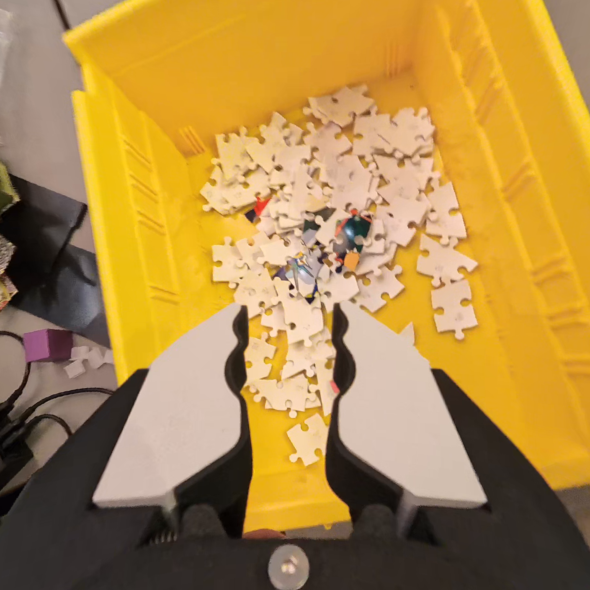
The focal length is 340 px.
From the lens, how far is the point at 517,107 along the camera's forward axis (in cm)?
16.6

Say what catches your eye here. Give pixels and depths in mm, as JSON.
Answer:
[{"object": "yellow bin", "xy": [498, 192], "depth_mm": 188}, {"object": "purple block", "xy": [47, 344], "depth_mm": 275}]

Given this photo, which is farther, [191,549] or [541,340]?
[541,340]

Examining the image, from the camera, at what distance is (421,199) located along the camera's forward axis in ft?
0.787

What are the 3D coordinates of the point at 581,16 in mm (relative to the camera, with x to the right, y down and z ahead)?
(189, -180, 249)

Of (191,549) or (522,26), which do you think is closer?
(191,549)

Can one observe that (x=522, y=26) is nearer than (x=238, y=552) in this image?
No

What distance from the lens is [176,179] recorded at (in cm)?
26.3

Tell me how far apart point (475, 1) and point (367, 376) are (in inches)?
7.78

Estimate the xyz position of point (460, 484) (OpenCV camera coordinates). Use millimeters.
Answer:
(31, 36, 60)

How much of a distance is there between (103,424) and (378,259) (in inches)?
7.81

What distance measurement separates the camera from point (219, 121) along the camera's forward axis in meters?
0.271

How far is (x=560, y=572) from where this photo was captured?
0.047 m

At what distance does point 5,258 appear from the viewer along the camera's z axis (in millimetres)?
296

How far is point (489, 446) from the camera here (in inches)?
2.69

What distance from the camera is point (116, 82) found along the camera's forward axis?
0.226 metres

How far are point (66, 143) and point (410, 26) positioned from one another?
1.012ft

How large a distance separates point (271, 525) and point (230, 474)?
140 millimetres
